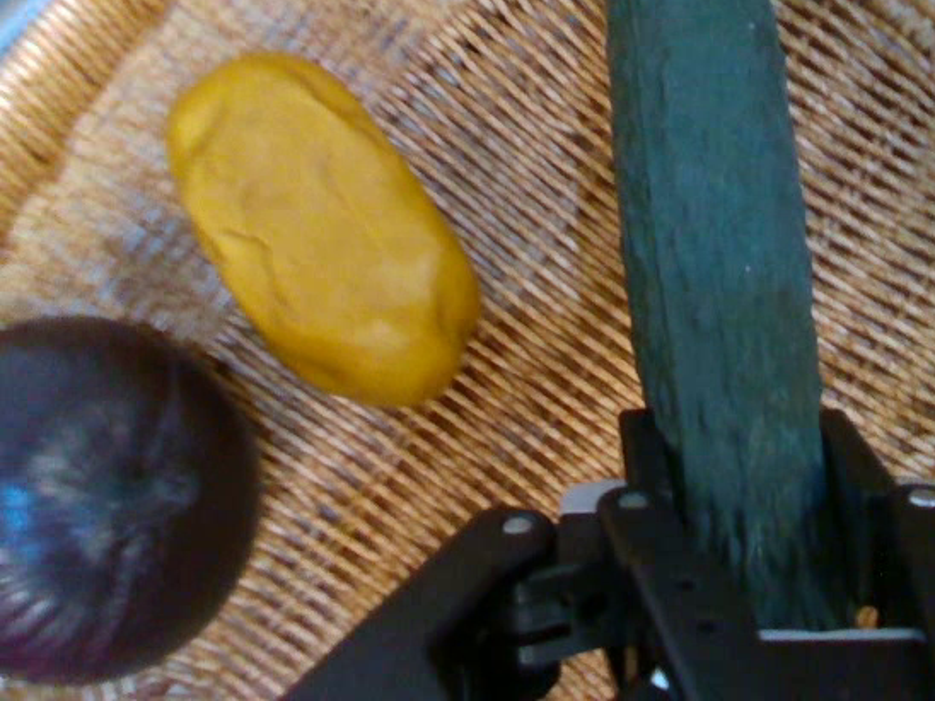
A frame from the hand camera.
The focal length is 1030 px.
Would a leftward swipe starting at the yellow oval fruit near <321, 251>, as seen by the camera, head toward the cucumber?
No.
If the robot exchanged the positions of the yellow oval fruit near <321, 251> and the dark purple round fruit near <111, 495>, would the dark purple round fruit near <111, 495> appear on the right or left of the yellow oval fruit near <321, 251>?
Right.
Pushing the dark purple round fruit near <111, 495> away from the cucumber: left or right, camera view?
Left.
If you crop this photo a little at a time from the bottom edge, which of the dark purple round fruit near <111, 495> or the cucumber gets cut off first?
The dark purple round fruit.
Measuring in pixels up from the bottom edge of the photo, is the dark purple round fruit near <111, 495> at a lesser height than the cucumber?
Yes.
